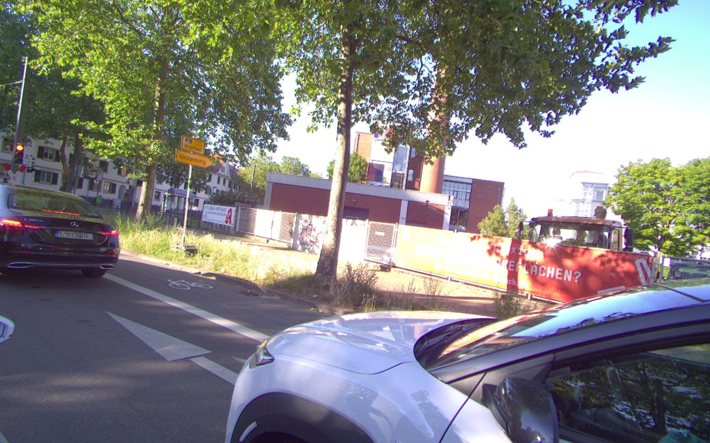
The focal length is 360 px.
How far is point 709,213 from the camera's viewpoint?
73.6 ft

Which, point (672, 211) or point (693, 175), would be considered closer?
point (693, 175)

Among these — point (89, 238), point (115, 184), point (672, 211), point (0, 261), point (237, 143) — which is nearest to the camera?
point (0, 261)

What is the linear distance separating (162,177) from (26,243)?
200 ft

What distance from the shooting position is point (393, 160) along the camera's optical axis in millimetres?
54345

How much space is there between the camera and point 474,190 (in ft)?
205

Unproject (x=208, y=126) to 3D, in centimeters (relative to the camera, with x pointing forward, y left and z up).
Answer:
(1847, 750, 511)

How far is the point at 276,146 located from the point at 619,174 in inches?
952

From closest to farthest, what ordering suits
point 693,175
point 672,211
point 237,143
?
point 237,143, point 693,175, point 672,211

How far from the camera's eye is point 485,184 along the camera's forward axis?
204 ft

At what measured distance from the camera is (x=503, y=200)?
63.7 metres

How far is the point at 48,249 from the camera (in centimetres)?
541

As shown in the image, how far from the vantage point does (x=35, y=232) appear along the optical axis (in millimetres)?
5268

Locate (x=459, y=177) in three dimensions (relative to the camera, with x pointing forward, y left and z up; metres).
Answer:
(62.39, -17.51, 8.96)

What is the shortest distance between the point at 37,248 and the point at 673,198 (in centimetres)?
3221

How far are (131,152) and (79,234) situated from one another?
10611mm

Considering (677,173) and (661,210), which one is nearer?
(677,173)

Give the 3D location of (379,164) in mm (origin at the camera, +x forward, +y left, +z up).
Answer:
(54418, -3369, 9576)

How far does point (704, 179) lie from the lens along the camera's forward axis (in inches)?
893

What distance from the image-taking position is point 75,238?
5656 millimetres

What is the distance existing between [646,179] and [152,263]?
28.9 metres

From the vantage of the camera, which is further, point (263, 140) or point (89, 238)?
point (263, 140)

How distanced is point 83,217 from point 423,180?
51.7 metres
